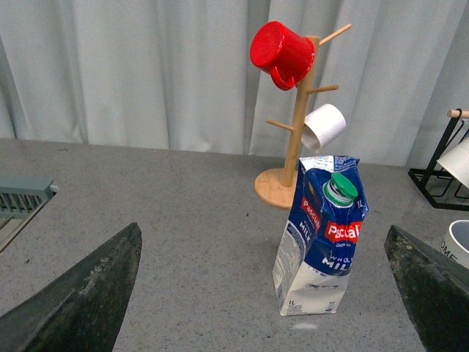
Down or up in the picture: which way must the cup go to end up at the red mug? up
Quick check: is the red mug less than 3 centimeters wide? No.
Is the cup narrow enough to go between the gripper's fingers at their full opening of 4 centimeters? No.
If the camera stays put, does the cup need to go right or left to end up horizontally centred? left
